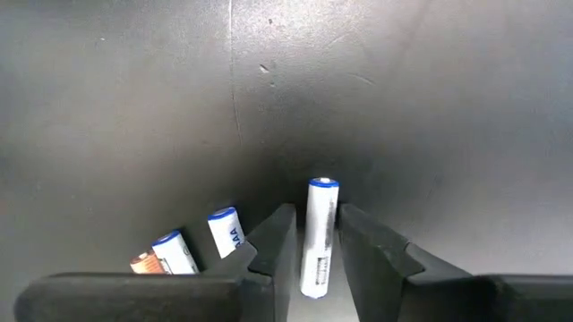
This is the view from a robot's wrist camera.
The range from the camera to the point at <107, 150> is 10.5 cm.
The direct distance between the point at <188, 43> and the point at <208, 92> works out to 1.7 cm.
Judging by eye, the point at <208, 92> is 10.0 cm from the camera.
Seen from the camera, the point at <188, 43> lies at a depth of 9.6 cm.
The distance from the camera to the point at <402, 204> is 10.6 cm.
A straight line from the point at <17, 57> to the point at <402, 204> would be 14.4 cm long.
Along the camera's viewing axis, the point at <447, 207> is 10.6 cm out.
